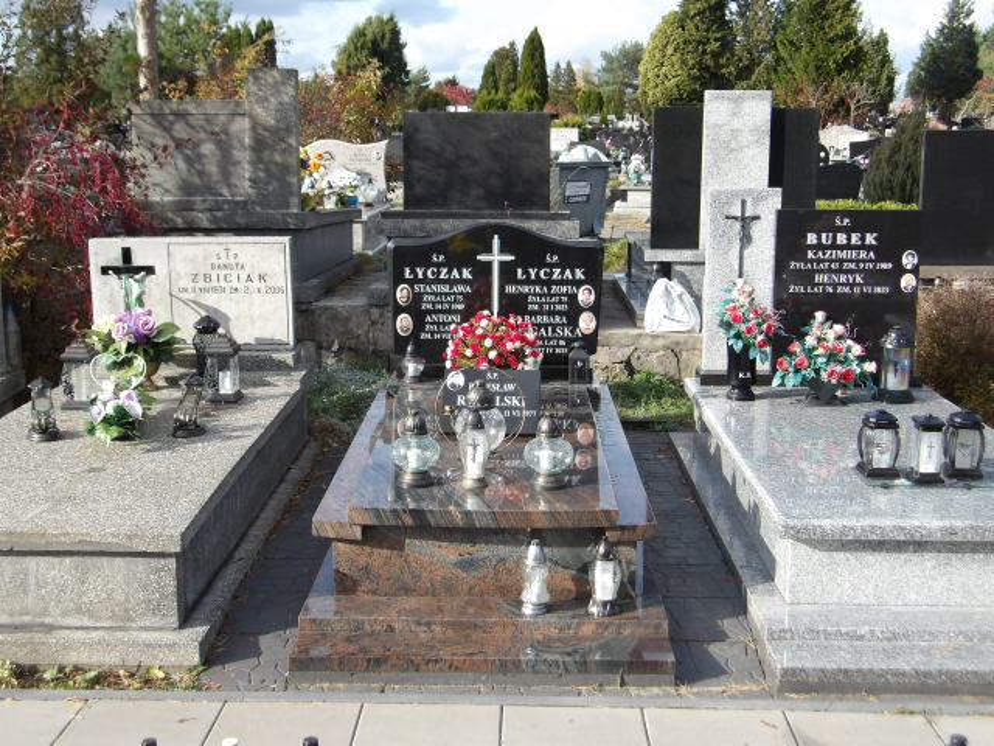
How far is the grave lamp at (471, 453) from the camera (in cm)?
380.8
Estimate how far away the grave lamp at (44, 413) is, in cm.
465.8
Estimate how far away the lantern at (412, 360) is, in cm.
540.3
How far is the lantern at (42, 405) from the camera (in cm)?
465.8
